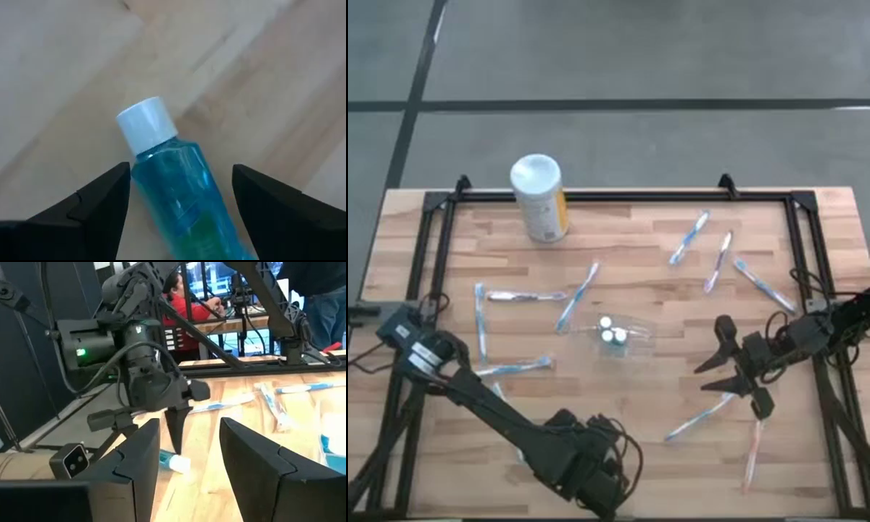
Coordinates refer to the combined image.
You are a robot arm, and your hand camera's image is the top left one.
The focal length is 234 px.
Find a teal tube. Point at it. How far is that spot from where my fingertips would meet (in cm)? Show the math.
Where the fingertips would meet: at (182, 173), depth: about 11.0 cm
Teal tube: at (175, 183), depth: about 10.2 cm
Ahead = object depth - fingertip depth = 10.2 - 11.0 = -0.8 cm
Right of the fingertips: about -0.3 cm
Down from the fingertips: about 0.3 cm
Straight-line distance = sqrt(ahead^2 + right^2 + down^2) = sqrt((-0.8)^2 + (-0.3)^2 + 0.3^2) = 0.9 cm
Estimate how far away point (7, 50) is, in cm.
11.5
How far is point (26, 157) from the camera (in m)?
0.116
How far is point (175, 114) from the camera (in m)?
0.121
